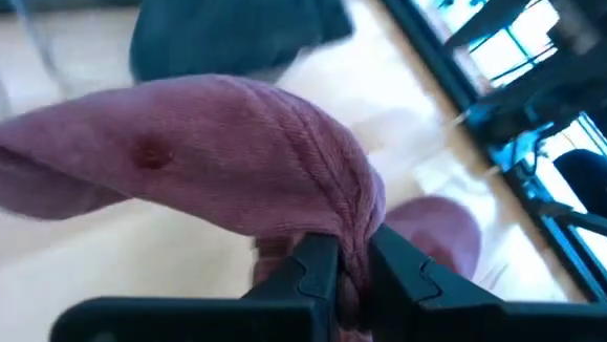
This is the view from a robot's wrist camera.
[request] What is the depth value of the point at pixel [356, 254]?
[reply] 0.085 m.
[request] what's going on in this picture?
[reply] a dark gripper is holding up a draped purplish-pink cloth with a dark spot on it, above a pale surface with blurry dark things in the background.
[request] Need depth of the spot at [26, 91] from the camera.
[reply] Looks like 0.320 m.
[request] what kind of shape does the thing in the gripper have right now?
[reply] it's pinched at the gripper and flops over in a curved, drooping arc.
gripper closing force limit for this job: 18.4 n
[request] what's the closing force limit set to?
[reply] 18.4 n
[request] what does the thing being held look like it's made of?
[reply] it looks like soft cloth, maybe something like towelling.
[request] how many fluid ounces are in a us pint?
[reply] there are 16 us fluid ounces in a us pint.
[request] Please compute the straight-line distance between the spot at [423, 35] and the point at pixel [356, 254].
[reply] I'd say 0.662 m.
